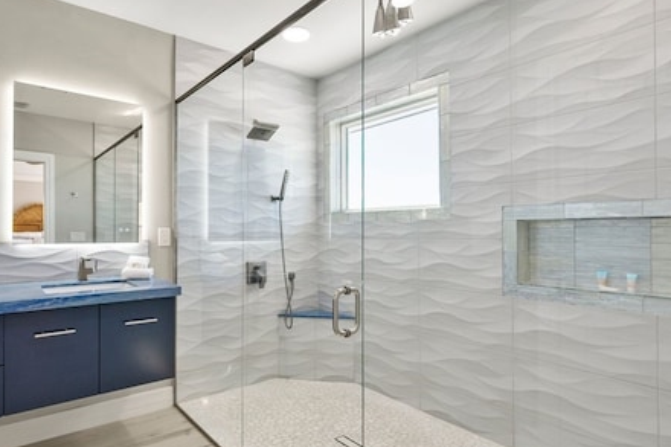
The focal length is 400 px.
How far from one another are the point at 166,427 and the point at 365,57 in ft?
7.87

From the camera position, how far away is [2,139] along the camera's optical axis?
6.71 ft

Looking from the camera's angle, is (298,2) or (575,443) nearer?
(575,443)

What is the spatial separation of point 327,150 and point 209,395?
5.56 feet

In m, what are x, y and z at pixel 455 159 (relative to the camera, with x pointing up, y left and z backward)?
(0.37, -0.68, -2.45)

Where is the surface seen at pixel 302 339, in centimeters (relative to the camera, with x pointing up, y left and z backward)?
(-63, 19, -215)

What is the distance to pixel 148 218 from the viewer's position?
261 cm

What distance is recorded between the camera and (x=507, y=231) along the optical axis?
2317mm

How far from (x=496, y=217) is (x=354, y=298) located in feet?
3.16

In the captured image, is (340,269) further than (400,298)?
No

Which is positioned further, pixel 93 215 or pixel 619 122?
pixel 93 215

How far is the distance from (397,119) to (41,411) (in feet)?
8.67

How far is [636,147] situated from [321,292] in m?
1.55

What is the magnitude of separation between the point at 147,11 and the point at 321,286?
6.69 feet

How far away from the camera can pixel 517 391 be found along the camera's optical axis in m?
2.22

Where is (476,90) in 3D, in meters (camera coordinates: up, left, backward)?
(0.75, -0.77, -2.40)

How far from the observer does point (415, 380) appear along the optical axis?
8.12 ft

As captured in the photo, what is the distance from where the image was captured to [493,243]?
2.37m

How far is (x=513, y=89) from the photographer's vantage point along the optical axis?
2.27 meters

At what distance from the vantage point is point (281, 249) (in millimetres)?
2180

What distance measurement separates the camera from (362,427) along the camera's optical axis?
210 cm
